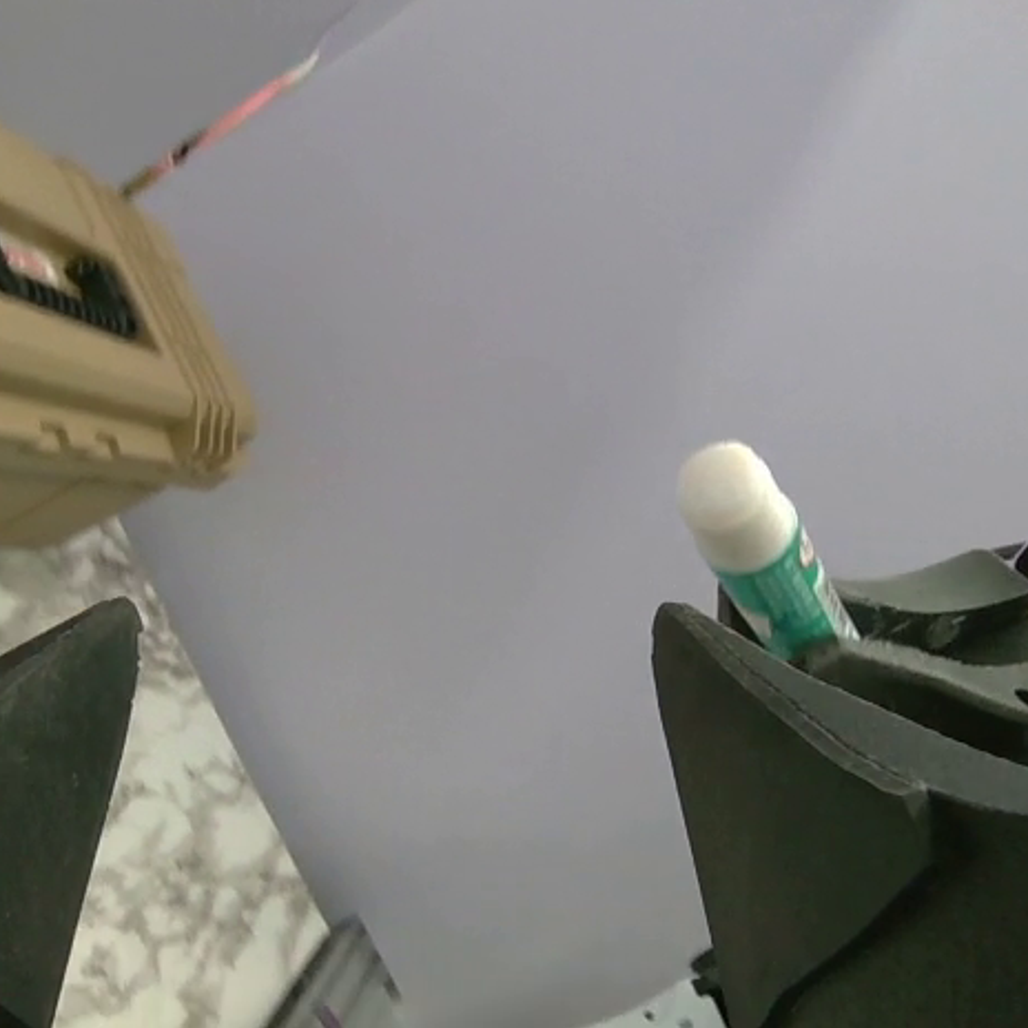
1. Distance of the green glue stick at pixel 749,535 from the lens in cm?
16.6
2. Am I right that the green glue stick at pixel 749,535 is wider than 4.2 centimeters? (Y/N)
N
